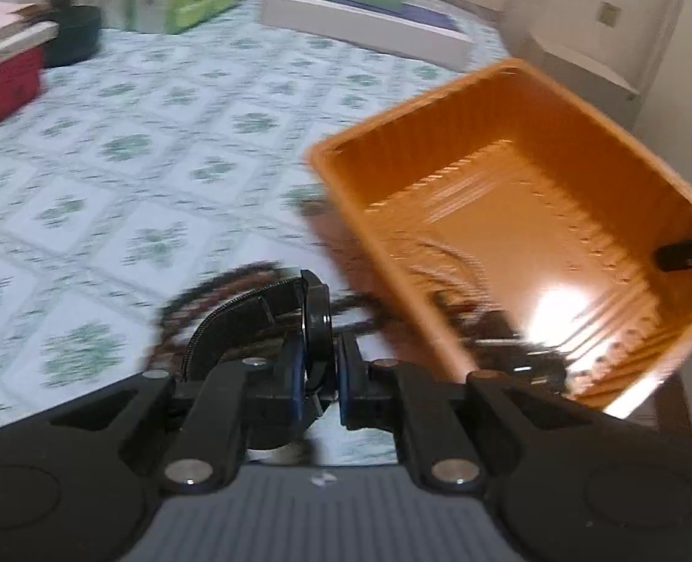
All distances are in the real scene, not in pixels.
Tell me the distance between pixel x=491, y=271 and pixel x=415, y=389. roughly 24.1 cm
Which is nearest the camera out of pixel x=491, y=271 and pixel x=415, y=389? Pixel x=415, y=389 is closest.
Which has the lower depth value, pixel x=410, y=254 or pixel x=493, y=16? It looks like pixel x=410, y=254 is nearer.
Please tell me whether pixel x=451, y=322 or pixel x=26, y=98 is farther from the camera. It would be pixel x=26, y=98.
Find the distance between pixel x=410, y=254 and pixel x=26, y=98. About 43.7 cm apart.
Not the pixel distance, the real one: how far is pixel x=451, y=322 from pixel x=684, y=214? About 18.0 cm.
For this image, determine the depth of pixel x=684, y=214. Roughly 24.3 cm from the viewpoint.
